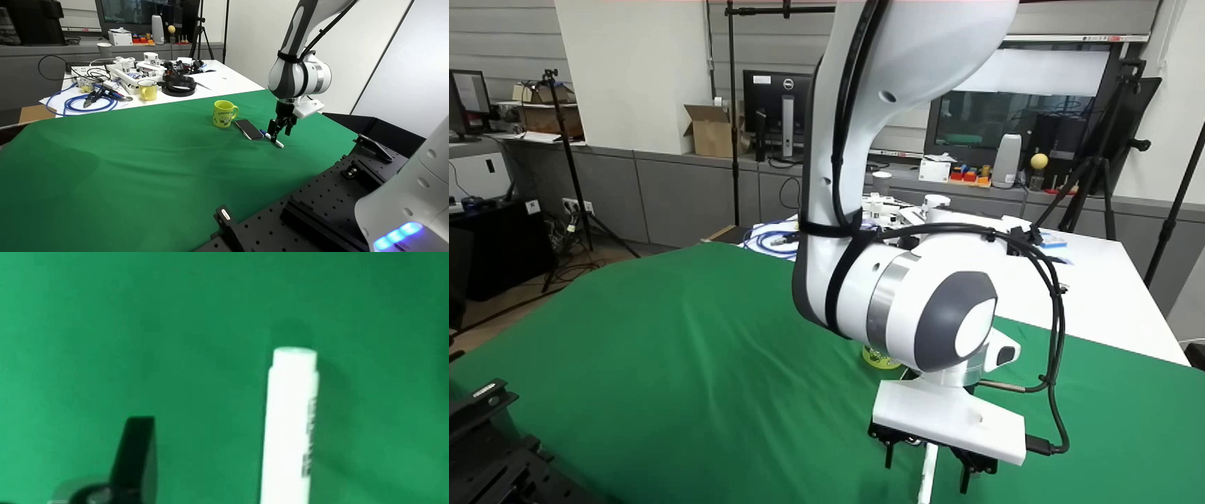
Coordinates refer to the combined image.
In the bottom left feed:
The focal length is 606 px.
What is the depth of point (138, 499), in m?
0.118
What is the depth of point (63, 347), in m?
0.192
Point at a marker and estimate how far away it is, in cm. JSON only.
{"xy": [288, 464], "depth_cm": 19.0}
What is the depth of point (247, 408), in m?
0.194
